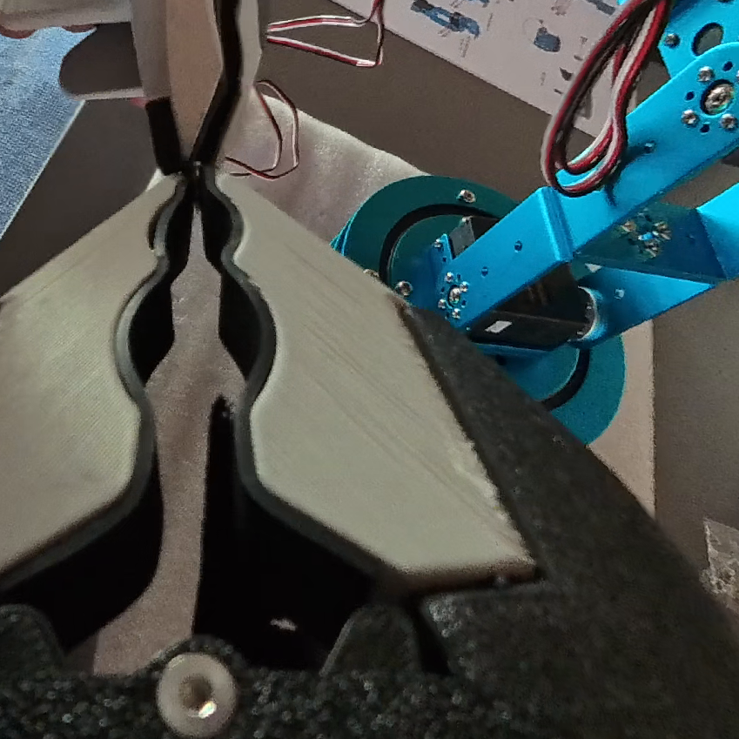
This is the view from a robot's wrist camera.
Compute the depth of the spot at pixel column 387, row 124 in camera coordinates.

42 centimeters or so.

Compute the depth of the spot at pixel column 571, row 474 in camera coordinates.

8 centimeters or so.

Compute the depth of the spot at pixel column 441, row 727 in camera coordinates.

6 centimeters or so.

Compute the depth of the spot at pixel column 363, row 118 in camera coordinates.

41 centimeters or so.

